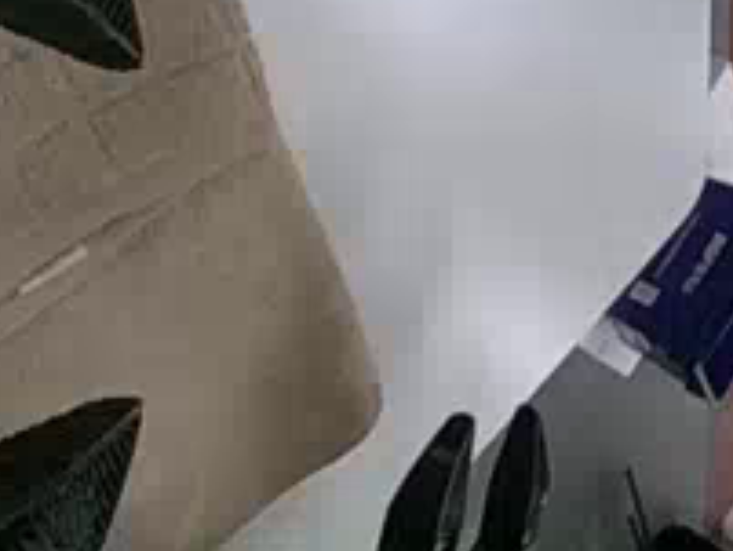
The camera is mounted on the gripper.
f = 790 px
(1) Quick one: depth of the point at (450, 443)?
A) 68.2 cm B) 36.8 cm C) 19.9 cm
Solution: B
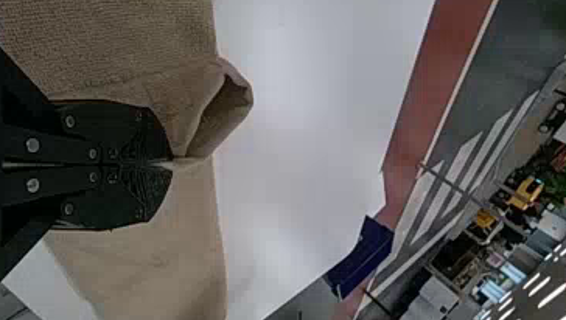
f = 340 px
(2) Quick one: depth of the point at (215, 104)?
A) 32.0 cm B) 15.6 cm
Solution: A
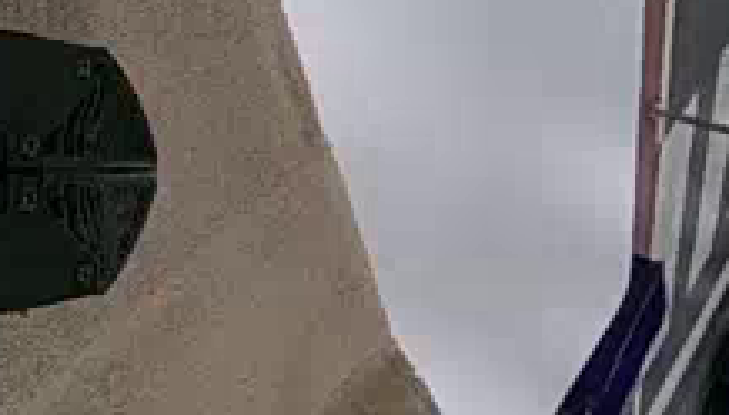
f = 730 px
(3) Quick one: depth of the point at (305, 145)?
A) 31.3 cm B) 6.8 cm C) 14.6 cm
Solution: A
